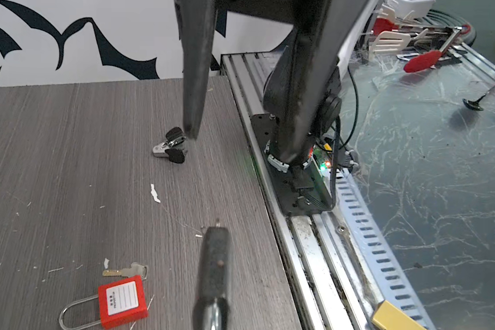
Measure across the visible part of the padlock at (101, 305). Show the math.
Real span ~ 3.7 cm
Edges: (97, 291), (108, 328)
Apparent span = sqrt((108 - 97)**2 + (328 - 291)**2) = 39 px
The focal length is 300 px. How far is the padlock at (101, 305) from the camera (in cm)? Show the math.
Depth = focal length * real span / apparent span = 300 * 3.7 / 39 = 28.5 cm
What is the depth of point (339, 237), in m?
0.375
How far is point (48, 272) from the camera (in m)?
0.342
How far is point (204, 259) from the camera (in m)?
0.097
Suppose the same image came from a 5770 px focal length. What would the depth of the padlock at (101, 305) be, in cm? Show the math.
Depth = focal length * real span / apparent span = 5770 * 3.7 / 39 = 547.4 cm
